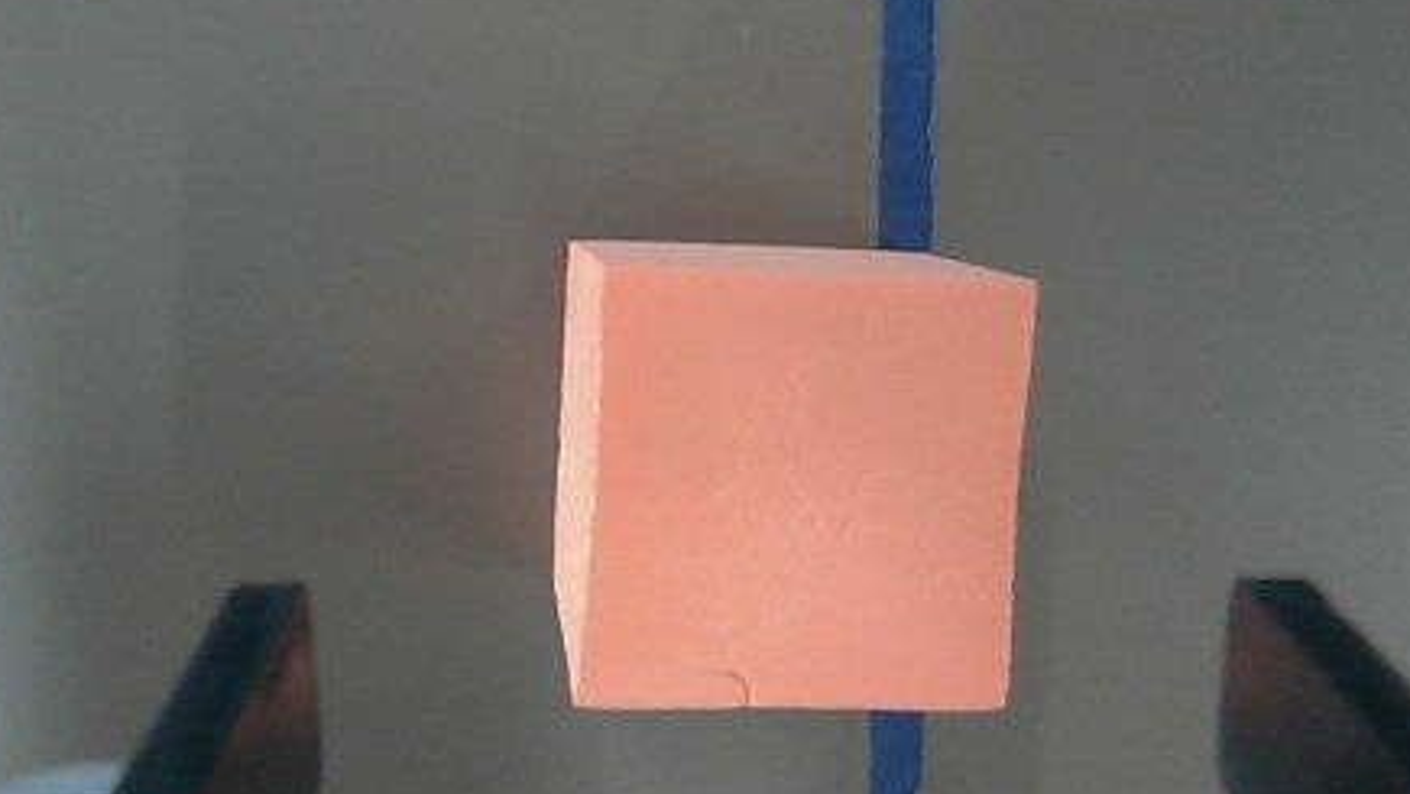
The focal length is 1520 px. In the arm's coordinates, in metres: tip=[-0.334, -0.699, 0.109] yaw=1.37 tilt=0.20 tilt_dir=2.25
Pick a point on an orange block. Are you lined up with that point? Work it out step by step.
Orange block: pixel (792, 439)
Where the gripper would land: (705, 524)
Offset right in the image ≈ 0.012 m
Offset up in the image ≈ 0.012 m
Image right, in the arm's axes = (cos(yaw), sin(yaw)) = (cos(1.37), sin(1.37)) = (0.199, 0.980)
Image up, in the arm's axes = (-sin(yaw), cos(yaw)) = (-0.980, 0.199)
Move = offset right × image right + offset up × image up = 0.012 × (0.199, 0.980) + 0.012 × (-0.980, 0.199) = (-0.009, 0.014) m
New position = tip + move = (-0.334, -0.699) + (-0.009, 0.014) = (-0.343, -0.685) m
Length of the move = √((-0.009)² + 0.014²) = 0.017 m
Lined up (within 0.02 m)? 0.017 < 0.02, so yes
